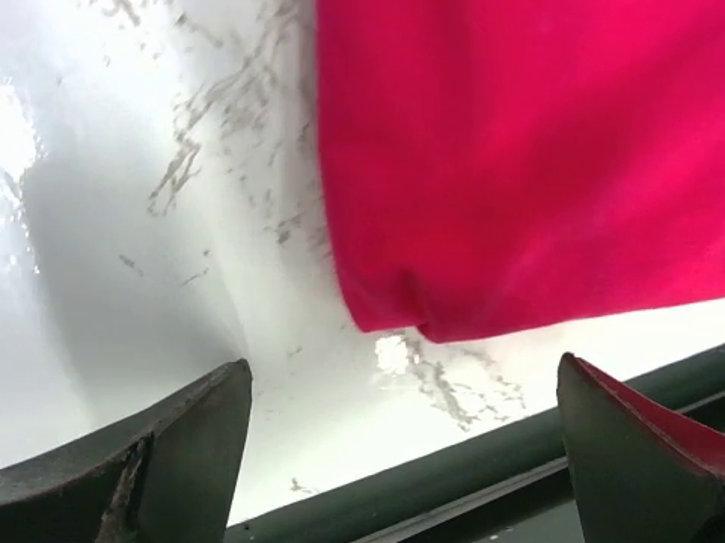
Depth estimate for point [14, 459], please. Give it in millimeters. 144 mm
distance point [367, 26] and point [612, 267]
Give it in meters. 0.091 m
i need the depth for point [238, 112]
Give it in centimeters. 13.8 cm
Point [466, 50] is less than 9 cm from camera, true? No
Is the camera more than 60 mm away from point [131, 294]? Yes
